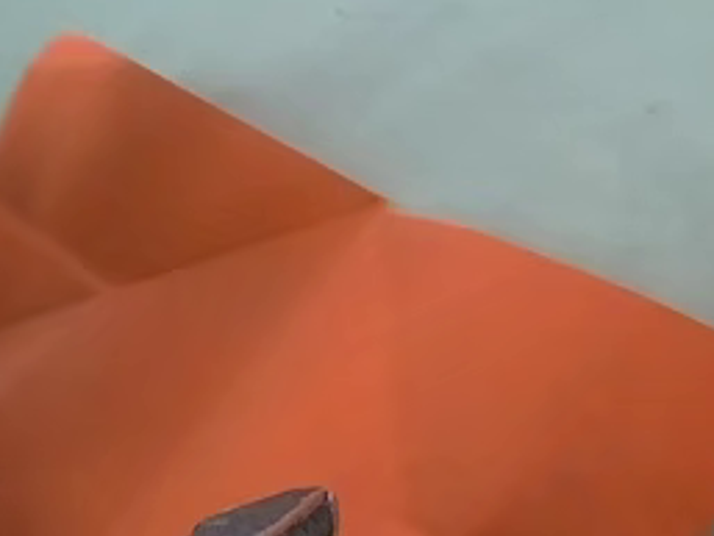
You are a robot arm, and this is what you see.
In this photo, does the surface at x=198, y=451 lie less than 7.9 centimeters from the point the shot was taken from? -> nope
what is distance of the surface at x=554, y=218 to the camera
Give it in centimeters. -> around 14.8 centimeters
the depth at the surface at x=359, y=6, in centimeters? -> around 20.4 centimeters
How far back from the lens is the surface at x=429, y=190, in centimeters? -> around 16.6 centimeters
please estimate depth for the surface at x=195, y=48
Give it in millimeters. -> around 222 millimeters
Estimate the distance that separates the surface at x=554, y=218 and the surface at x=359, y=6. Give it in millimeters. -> around 73 millimeters
